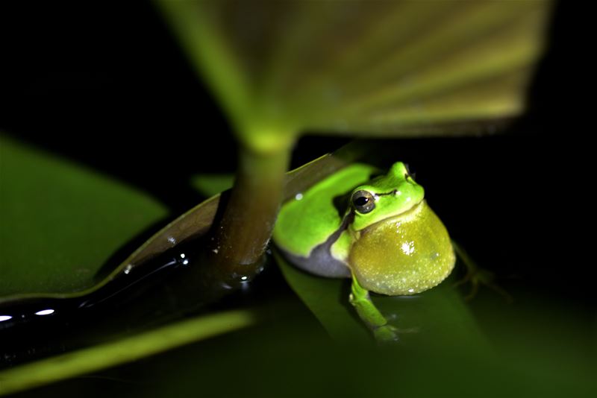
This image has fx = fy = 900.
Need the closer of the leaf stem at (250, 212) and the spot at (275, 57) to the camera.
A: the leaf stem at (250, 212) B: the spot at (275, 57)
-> B
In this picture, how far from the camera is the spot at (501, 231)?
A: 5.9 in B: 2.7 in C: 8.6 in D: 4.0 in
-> C
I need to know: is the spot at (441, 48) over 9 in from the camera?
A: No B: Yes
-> A
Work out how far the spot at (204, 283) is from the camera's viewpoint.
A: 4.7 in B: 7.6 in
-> B
